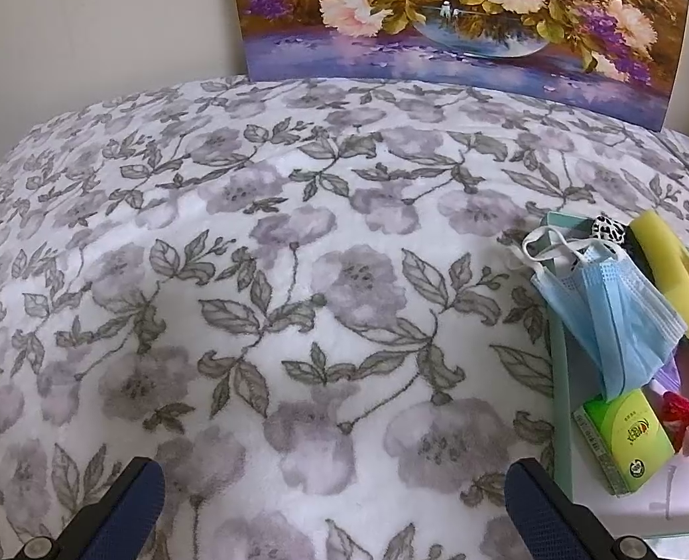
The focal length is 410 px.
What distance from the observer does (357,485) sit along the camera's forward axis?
0.207 metres

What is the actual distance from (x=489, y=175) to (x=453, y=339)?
0.185m

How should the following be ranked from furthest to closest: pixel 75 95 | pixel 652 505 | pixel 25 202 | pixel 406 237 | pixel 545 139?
pixel 75 95 > pixel 25 202 > pixel 545 139 > pixel 406 237 > pixel 652 505

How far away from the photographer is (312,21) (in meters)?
0.457

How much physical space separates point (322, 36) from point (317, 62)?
3.9cm

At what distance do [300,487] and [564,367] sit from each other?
171mm

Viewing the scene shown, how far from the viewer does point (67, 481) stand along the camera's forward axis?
209 mm

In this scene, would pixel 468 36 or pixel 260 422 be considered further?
pixel 468 36

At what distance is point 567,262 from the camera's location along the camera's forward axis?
0.778 feet

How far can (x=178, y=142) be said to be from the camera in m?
0.446

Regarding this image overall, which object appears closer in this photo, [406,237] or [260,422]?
[260,422]

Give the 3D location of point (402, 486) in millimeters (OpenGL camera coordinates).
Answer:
(34, -114, -205)

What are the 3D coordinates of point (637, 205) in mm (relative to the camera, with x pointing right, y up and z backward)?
(301, 90, -338)

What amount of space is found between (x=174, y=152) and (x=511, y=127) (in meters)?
0.383

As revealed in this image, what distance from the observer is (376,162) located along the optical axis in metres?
0.380

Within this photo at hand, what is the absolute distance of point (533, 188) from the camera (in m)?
0.349

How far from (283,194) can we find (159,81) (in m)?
0.425

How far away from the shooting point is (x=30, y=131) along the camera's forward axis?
23.80 inches

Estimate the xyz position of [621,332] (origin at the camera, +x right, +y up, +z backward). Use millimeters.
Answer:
(158, -23, -191)

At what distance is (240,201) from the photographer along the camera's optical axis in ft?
1.186

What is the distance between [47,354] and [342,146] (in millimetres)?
330

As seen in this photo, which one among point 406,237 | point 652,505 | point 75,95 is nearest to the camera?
point 652,505

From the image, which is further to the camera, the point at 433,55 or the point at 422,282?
the point at 433,55
